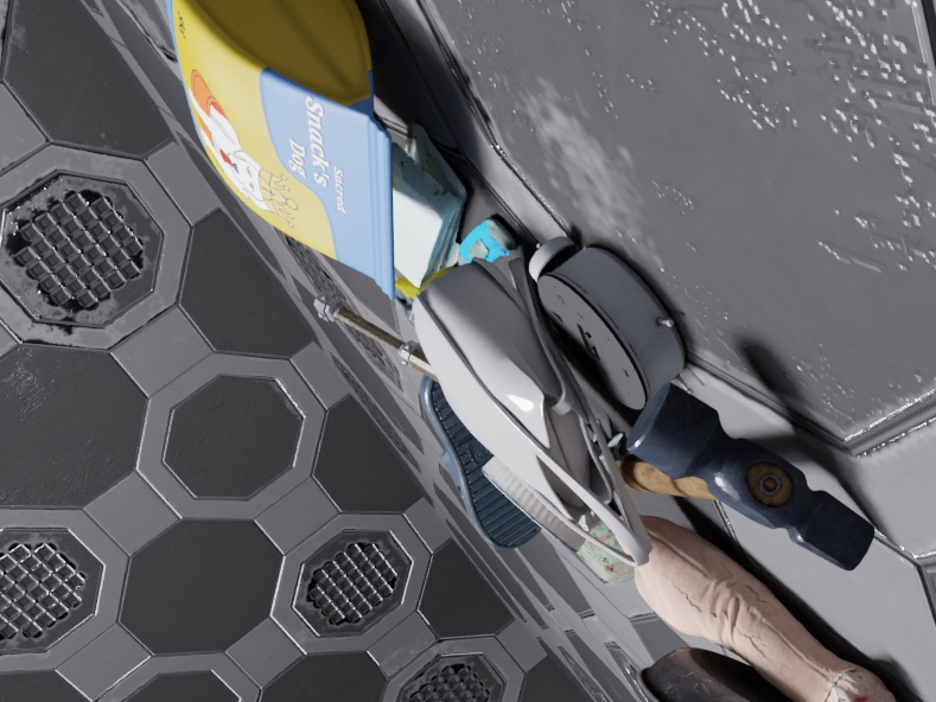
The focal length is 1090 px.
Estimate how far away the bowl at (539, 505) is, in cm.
101.1
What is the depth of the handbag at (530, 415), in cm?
73.3
